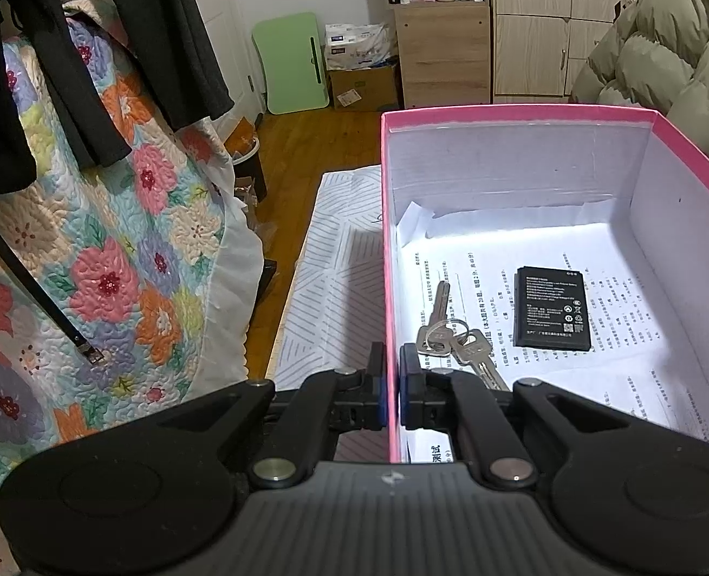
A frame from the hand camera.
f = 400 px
**Question:** Has the olive puffer jacket at (x=694, y=59) got more than 300 millimetres of space between it and the camera?
**Answer:** yes

**Question:** Straight-line distance, the wooden shelf at (x=440, y=5) to pixel (x=76, y=447)?
**Answer:** 1931 millimetres

**Question:** Report the depth value at the floral quilt at (x=104, y=259).
**Answer:** 610 millimetres

**Question:** I'm trying to tell which is farther from the camera, pixel (x=520, y=224) or the black battery at (x=551, y=308).
**Answer:** pixel (x=520, y=224)

**Question:** Please tell me the depth of the wooden shelf at (x=440, y=5) as seen from the camera.
**Answer:** 1449 millimetres

**Question:** Depth to pixel (x=308, y=11), please.
**Answer:** 1778 millimetres

**Question:** What's the camera depth reading for pixel (x=472, y=251)?
**Answer:** 292 millimetres

